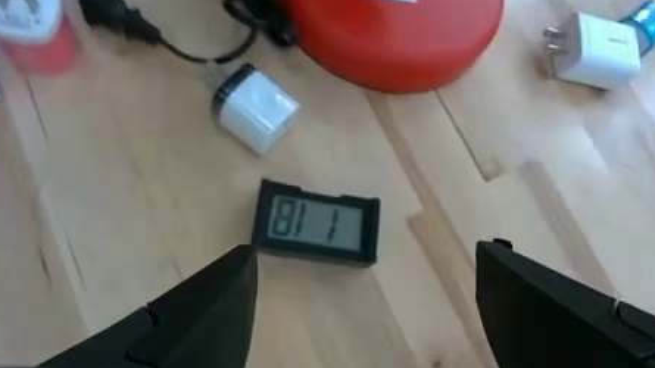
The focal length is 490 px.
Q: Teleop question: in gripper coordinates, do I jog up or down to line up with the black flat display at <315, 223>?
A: Down
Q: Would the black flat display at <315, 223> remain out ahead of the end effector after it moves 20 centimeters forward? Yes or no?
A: No
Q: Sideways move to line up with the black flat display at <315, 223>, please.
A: Left: 1.9 centimeters
